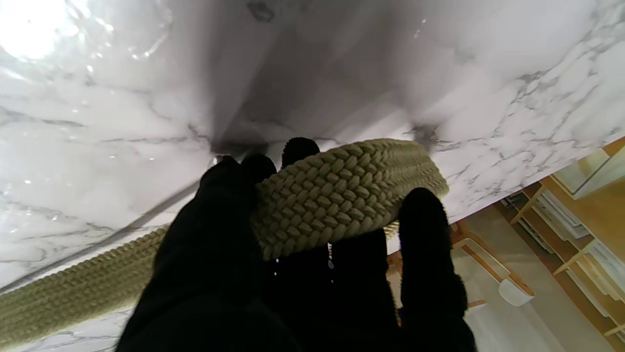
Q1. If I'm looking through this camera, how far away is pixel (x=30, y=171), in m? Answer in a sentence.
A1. In camera coordinates, pixel (x=30, y=171) has a depth of 0.094 meters.

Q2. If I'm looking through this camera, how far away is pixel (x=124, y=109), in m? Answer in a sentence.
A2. In camera coordinates, pixel (x=124, y=109) has a depth of 0.087 meters.

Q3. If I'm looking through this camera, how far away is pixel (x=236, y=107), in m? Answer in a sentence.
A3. In camera coordinates, pixel (x=236, y=107) has a depth of 0.101 meters.

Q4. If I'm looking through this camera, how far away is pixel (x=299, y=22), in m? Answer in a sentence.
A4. In camera coordinates, pixel (x=299, y=22) has a depth of 0.083 meters.

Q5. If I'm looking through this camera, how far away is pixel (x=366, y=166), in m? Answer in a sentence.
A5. In camera coordinates, pixel (x=366, y=166) has a depth of 0.098 meters.

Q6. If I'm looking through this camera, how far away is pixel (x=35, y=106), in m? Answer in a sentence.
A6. In camera coordinates, pixel (x=35, y=106) has a depth of 0.077 meters.

